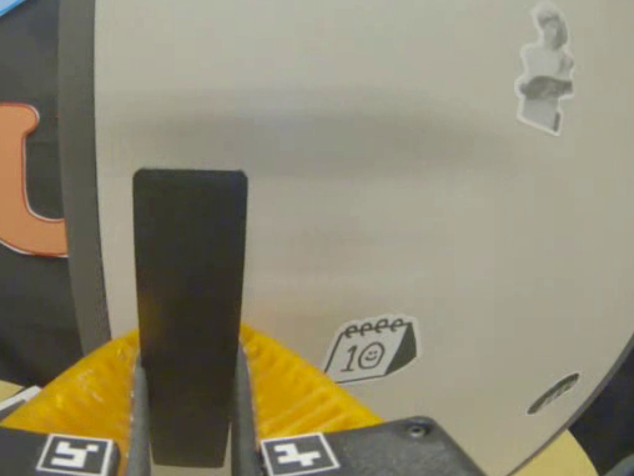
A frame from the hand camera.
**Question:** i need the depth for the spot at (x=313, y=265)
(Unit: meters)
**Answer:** 0.164 meters

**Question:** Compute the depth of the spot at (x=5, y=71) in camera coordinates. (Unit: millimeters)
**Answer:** 501 millimeters

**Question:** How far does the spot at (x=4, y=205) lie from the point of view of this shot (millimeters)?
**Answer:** 549 millimeters

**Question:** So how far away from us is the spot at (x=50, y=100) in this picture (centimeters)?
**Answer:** 53.8 centimeters

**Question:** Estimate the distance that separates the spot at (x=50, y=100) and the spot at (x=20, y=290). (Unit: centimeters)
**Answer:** 39.9 centimeters

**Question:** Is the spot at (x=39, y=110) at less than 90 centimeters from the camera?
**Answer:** Yes

